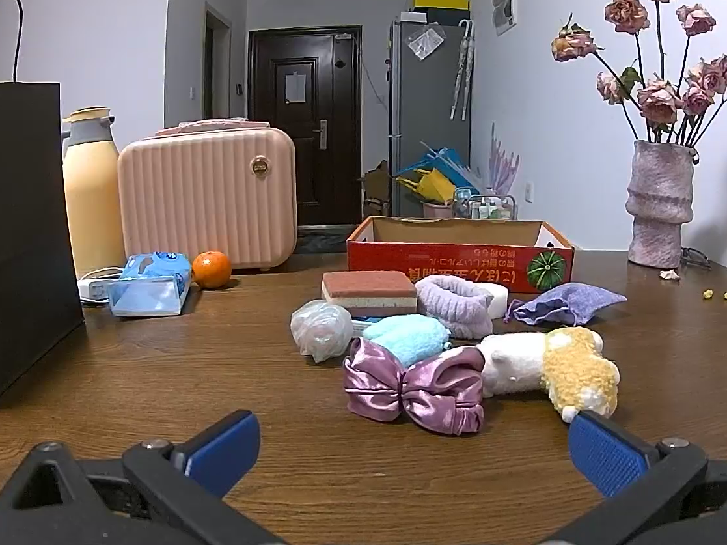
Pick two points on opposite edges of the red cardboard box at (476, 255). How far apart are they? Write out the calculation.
Real span ≈ 32.4 cm
Edge pixels: (346, 252), (573, 258)
Span in the image = √((573 − 346)² + (258 − 252)²) = 227 px
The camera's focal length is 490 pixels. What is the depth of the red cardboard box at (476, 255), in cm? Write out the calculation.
Depth = focal length × real span / span in the image = 490 × 32.4 / 227 = 69.9 cm
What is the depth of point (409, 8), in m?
4.338
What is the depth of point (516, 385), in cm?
40.6
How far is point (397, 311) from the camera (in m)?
0.536
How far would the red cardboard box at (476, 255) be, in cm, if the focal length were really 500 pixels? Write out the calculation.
Depth = focal length × real span / span in the image = 500 × 32.4 / 227 = 71.4 cm
